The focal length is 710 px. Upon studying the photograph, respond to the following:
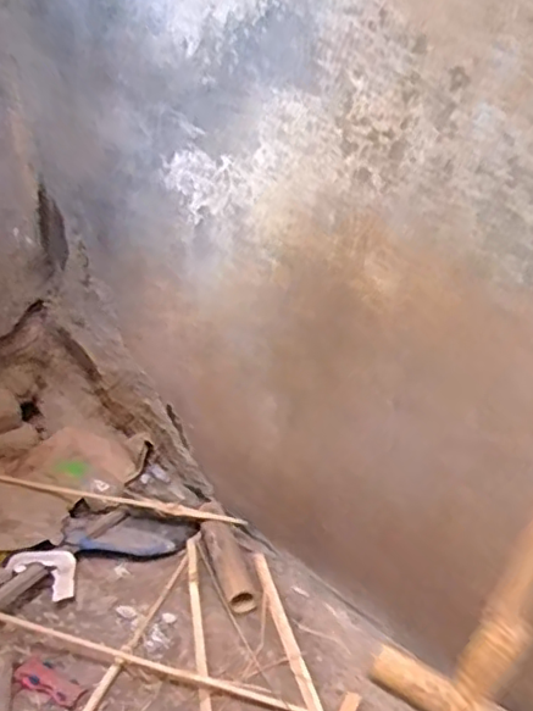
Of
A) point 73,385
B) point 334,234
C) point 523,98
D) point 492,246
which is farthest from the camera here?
point 73,385

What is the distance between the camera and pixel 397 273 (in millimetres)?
942

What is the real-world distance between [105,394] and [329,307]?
734 millimetres

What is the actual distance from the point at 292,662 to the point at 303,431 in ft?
1.27

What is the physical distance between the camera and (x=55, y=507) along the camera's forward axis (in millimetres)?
1362

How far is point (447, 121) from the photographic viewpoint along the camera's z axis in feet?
2.72

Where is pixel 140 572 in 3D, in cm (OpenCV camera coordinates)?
(-23.7, 40.8, 128.8)

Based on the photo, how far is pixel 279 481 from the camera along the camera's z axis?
1288mm

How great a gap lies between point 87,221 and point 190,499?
0.59m

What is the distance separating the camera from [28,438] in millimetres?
1533

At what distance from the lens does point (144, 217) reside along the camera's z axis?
125.7 cm

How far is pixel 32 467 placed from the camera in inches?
57.97

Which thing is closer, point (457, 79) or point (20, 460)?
point (457, 79)

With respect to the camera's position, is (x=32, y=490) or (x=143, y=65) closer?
(x=143, y=65)

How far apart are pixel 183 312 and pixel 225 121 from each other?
1.104 ft

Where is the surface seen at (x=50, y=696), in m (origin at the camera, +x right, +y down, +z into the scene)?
(-0.339, 0.533, 1.045)

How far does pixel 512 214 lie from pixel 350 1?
0.31 m

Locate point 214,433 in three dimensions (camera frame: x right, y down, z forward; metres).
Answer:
(-0.102, 0.153, 1.358)

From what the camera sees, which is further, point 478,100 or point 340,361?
point 340,361

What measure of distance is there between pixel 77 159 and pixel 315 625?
0.97 metres

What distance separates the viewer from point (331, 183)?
38.44 inches

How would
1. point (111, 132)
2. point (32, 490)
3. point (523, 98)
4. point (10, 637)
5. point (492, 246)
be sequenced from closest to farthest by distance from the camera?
point (523, 98), point (492, 246), point (10, 637), point (111, 132), point (32, 490)

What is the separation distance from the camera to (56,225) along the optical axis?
147.6 cm
